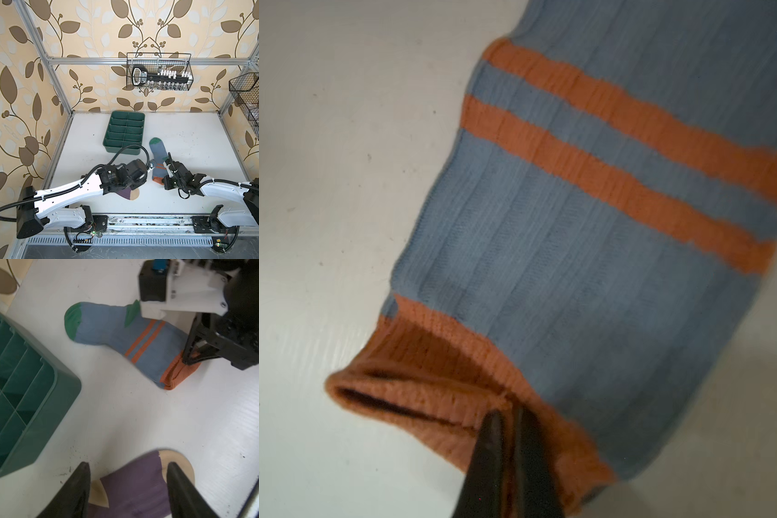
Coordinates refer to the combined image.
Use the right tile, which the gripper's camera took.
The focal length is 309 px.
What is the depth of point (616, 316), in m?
0.086
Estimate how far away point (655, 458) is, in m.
0.086
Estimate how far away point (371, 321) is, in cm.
12.5
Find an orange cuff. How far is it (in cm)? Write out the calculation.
Pixel: (418, 368)
Edges: (452, 464), (509, 360)
Size in the image = √((509 − 452)² + (464 − 360)²) = 119 px
True size ≈ 3.6 cm
Distance from the camera = focal length × true size ÷ size in the image = 309 × 3.6 ÷ 119 = 9.3 cm
